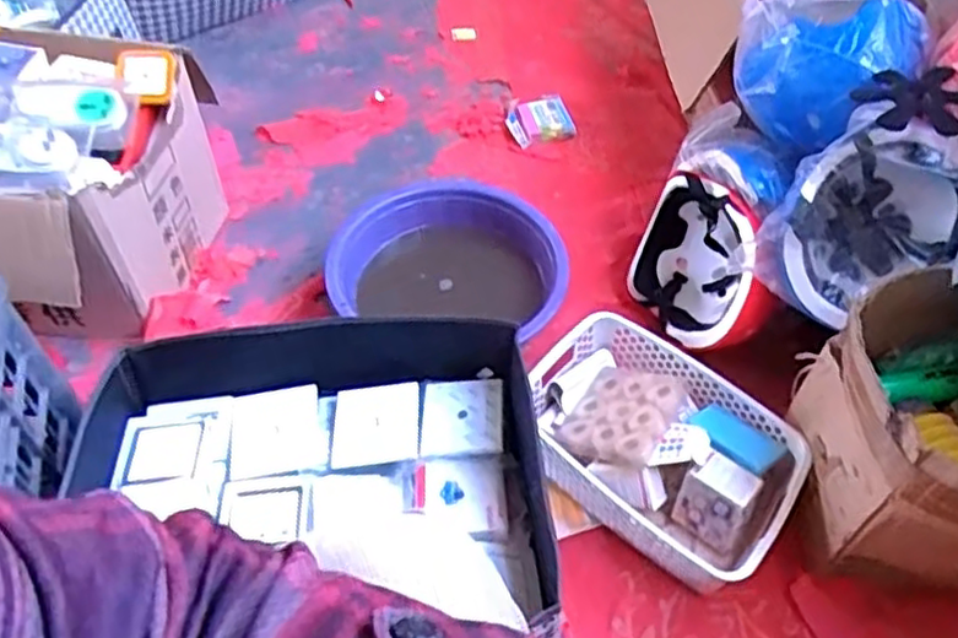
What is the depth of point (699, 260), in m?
0.936
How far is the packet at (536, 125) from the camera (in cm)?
134.6
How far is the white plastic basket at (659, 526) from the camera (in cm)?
86.3
